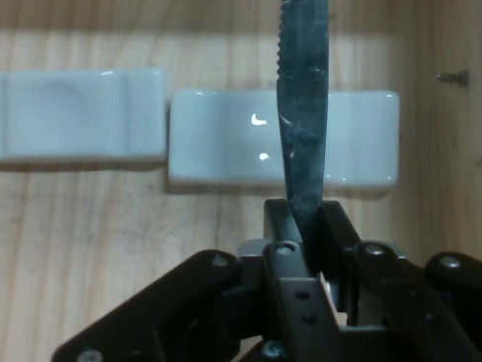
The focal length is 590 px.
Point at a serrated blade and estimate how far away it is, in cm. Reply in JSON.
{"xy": [303, 69], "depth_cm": 16.8}
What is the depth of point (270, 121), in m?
0.27
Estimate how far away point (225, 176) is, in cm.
27.3
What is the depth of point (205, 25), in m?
0.31
